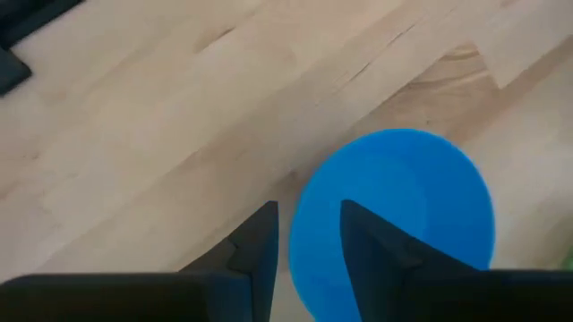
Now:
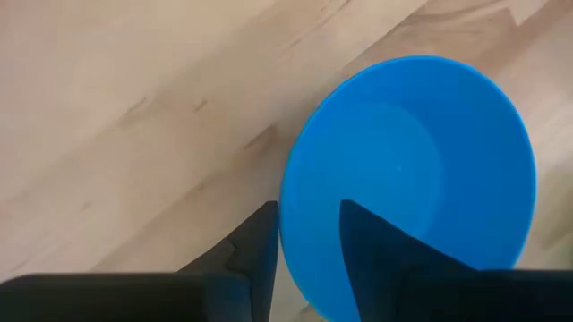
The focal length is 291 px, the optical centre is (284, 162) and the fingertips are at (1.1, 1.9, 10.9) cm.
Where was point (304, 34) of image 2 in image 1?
[321, 100]
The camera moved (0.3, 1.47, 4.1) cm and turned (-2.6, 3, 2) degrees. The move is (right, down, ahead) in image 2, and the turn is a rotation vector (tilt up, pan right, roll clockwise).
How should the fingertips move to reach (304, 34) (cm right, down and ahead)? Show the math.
Match in image 1: (321, 100)
Lens distortion: small
Corrected for the turn = (321, 100) rotated by (2.6, -3, -2) degrees = (303, 85)
Parallax in y = 85 − 34 = 51 px
Pixels from centre = 85 − 162 = -77 px
Depth = (focal length × move down − pixels from centre × move ahead) ÷ parallax = (291 × 1.47 − (-77) × 4.1) ÷ 51 = (427.77 − (-315.7)) ÷ 51 = 743.47 ÷ 51 = 14.6 cm
Right of the camera = (x − centre x) × depth ÷ focal length = (304 − 284) × 14.6 ÷ 291 = 1.0 cm
Down from the camera = (y − centre y) × depth ÷ focal length = (34 − 162) × 14.6 ÷ 291 = -6.4 cm
Offset = (right, down, depth) − fingertips = (1.0, -6.4, 14.6) − (1.1, 1.9, 10.9) = (-0.1, -8.3, 3.7) cm
Between the fingers? no
